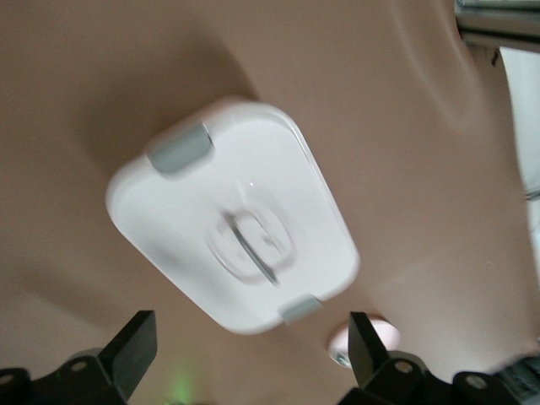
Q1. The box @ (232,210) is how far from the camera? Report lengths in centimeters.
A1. approximately 38.9 cm

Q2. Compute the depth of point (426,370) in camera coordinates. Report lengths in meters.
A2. approximately 0.104 m

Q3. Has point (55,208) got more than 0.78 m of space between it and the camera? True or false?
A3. false

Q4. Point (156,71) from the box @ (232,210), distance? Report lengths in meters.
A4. approximately 0.215 m

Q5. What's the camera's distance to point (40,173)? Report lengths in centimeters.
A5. approximately 46.8 cm

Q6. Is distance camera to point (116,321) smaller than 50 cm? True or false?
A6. false

